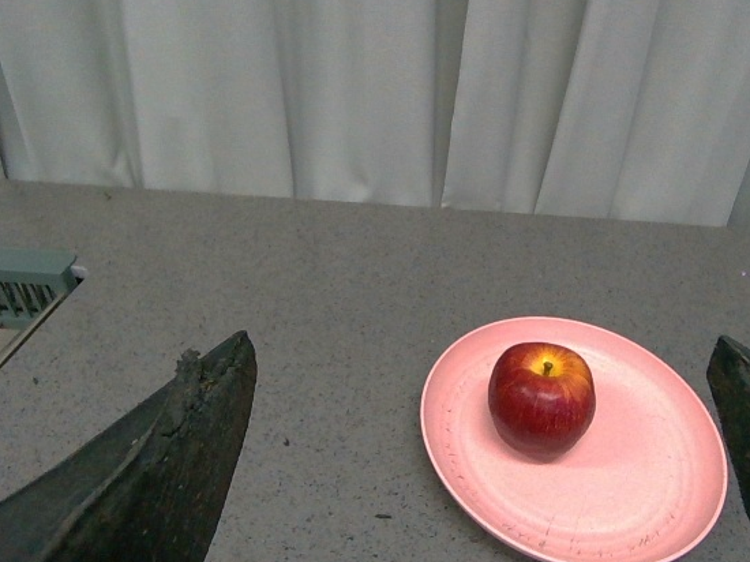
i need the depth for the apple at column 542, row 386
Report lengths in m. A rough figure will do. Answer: ~0.38 m
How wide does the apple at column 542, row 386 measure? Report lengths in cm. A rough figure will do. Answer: ~7 cm
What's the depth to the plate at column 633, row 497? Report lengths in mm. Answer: ~384 mm
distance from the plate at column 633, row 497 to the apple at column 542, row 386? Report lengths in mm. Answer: ~105 mm
